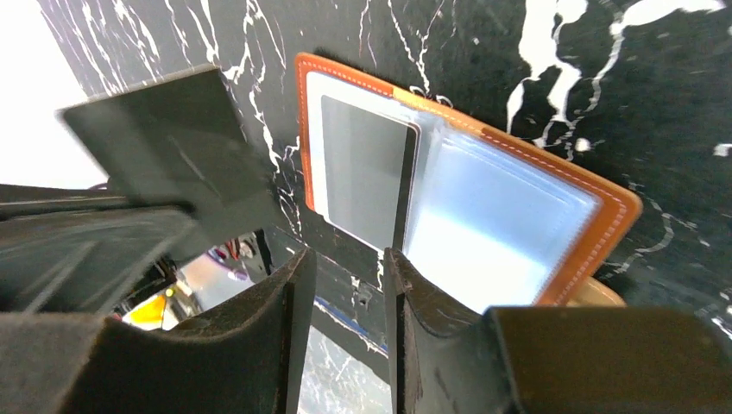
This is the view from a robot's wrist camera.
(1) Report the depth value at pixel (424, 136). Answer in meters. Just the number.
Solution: 0.154
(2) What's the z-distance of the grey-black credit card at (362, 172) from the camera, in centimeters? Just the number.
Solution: 19.0
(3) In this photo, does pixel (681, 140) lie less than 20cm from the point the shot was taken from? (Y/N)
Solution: Y
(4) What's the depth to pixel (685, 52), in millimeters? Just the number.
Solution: 97
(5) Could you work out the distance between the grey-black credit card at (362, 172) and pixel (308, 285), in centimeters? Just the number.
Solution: 7.1
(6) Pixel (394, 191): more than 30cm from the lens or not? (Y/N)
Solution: N
